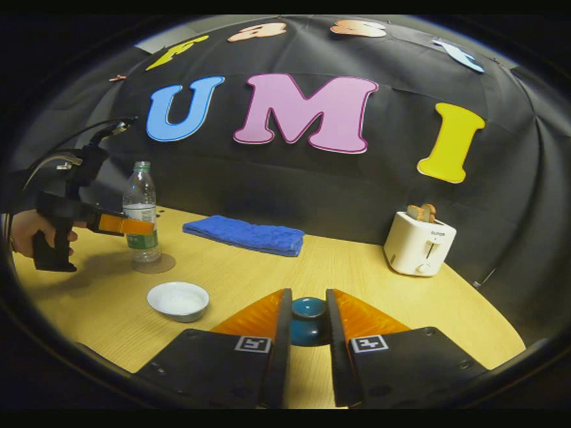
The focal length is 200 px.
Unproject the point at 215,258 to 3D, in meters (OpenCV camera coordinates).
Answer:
(-0.156, 0.106, 0.400)

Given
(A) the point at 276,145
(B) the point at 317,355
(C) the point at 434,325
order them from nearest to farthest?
(B) the point at 317,355 < (C) the point at 434,325 < (A) the point at 276,145

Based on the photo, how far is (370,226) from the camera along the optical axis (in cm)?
56.2

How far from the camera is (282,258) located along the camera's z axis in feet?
1.45

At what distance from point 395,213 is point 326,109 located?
0.40 metres

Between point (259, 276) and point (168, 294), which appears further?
point (259, 276)

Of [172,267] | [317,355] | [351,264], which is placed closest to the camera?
[317,355]

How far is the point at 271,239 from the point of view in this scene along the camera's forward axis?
0.50 meters

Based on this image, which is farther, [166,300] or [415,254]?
[415,254]

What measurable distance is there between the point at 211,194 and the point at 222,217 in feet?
0.32

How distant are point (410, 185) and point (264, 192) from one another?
1.445 feet

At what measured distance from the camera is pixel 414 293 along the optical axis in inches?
12.10

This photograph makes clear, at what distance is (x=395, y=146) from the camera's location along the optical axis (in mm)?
449

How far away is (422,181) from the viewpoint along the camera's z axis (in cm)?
46.5

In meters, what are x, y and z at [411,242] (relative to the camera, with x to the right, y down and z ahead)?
(0.278, 0.068, 0.361)

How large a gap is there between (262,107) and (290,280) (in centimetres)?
51.4

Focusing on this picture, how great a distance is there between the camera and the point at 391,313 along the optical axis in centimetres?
24.9

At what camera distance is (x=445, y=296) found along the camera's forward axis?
11.08 inches

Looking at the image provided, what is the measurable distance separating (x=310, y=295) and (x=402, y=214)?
0.36 m

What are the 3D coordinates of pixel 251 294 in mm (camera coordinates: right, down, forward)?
(-58, 147, 290)

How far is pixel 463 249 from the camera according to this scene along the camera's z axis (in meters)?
0.49

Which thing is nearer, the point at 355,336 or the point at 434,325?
the point at 355,336

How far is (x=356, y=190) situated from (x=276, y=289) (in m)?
0.38
